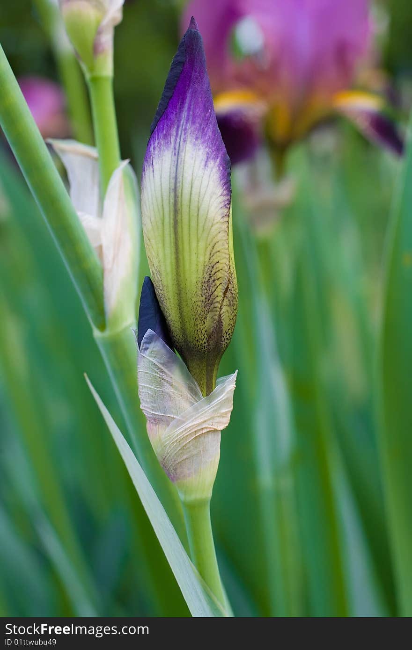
The estimated depth of the green flower stem at x=135, y=417 from the camera is 197 millimetres.
A ruler laid along the cream colored sheath at x=183, y=418 would read about 36 millimetres.
The real-world width of the cream colored sheath at x=183, y=418 is close to 18 millimetres.
